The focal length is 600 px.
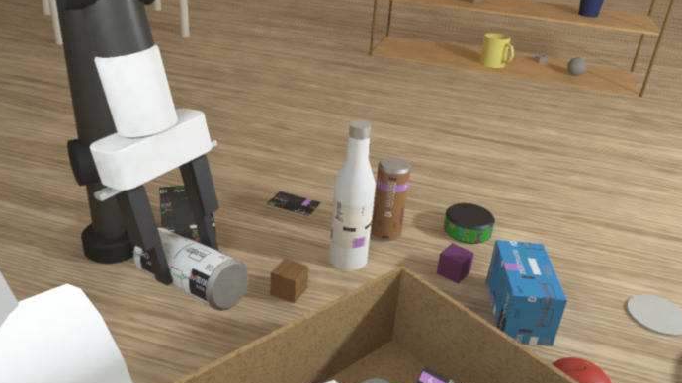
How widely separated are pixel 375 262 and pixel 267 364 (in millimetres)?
350

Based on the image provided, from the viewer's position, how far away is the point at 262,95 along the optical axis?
5.106ft

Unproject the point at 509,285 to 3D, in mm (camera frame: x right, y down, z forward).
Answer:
(222, 125, 785)

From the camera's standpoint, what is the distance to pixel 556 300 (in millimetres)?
765

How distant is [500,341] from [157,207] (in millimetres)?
648

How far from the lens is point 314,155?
126.6 centimetres

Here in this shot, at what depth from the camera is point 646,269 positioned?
38.49 inches

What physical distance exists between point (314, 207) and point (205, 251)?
19.15 inches

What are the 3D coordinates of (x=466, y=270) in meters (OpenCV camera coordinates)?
(0.192, 0.123, 0.918)

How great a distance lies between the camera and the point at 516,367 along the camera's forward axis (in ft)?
2.086

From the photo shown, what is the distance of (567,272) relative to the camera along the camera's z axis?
955mm

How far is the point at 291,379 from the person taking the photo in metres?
0.669

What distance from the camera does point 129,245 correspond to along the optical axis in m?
0.895

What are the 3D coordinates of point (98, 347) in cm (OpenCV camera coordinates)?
(-10.5, 6.8, 25.9)

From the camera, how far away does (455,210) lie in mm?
1034
